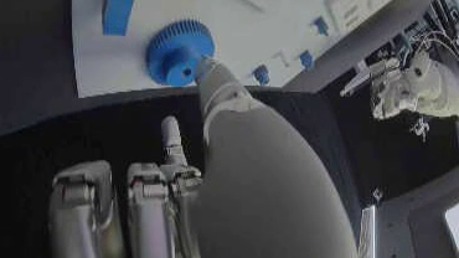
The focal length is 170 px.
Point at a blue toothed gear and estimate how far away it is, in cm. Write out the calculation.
Location: (174, 55)
Endpoints: (155, 81), (200, 24)
Span in the image = √((200 − 155)² + (81 − 24)²) = 73 px
True span ≈ 5.6 cm
Distance = focal length × true span ÷ span in the image = 170 × 5.6 ÷ 73 = 13.0 cm
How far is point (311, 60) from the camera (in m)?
0.246
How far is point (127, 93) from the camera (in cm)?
15.6
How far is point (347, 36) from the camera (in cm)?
24.6
